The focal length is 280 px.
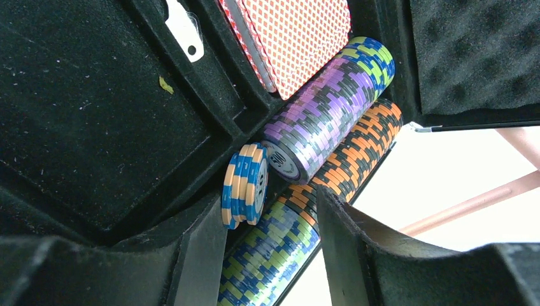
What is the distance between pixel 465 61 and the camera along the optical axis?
0.185 m

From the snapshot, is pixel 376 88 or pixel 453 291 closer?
pixel 453 291

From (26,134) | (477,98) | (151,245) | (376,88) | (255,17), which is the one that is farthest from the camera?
(477,98)

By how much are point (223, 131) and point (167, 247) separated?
0.073m

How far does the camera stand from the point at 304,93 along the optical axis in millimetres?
148

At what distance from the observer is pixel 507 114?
7.62 inches

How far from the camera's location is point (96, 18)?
9.8cm

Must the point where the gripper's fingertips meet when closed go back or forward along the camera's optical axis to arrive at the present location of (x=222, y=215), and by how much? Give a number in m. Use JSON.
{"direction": "back", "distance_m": 0.026}

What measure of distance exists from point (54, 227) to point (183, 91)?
0.233ft

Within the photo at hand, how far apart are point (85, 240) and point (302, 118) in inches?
4.08

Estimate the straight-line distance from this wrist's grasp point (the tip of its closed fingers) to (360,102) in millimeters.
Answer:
75

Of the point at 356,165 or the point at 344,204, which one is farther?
the point at 356,165

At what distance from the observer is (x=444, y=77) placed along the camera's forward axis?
19.7cm

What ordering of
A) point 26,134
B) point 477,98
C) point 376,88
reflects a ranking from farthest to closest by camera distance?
point 477,98 → point 376,88 → point 26,134

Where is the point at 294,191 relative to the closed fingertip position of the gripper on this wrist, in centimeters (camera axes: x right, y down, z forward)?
(1.3, -0.6, 1.3)

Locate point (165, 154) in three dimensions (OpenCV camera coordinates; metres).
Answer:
(-0.051, -0.001, 0.128)

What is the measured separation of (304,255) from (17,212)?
0.125 metres

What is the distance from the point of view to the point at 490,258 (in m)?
0.034

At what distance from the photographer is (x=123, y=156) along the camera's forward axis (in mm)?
116

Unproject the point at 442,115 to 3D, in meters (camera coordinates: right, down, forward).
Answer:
(0.131, -0.033, 0.215)

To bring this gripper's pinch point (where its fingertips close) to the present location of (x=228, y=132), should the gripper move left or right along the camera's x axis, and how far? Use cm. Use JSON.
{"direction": "left", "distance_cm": 2.0}

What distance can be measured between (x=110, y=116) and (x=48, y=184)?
0.109ft

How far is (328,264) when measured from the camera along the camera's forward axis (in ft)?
0.380

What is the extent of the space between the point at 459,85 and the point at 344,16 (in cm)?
10.6

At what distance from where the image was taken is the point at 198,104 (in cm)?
12.6

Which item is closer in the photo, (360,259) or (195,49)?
(360,259)

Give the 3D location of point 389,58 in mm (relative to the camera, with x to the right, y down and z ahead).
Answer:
(67, -58, 162)
